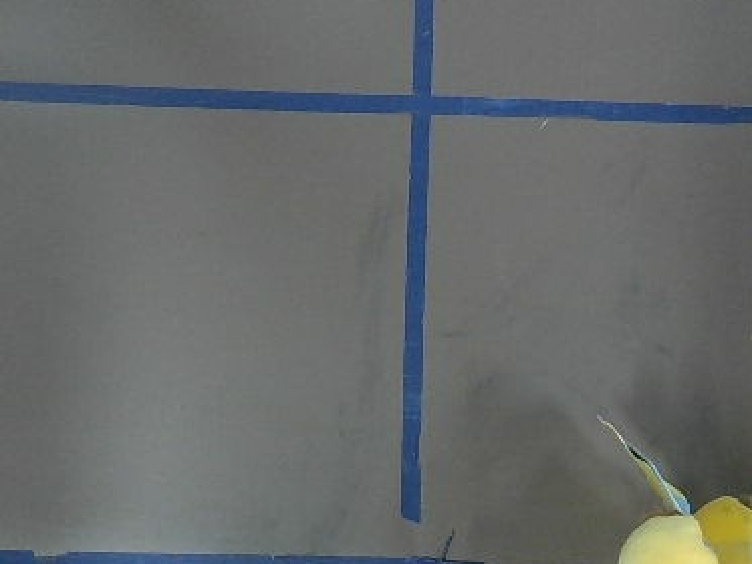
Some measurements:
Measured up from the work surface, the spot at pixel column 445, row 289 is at 0.000 m.
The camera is 0.477 m above the work surface.
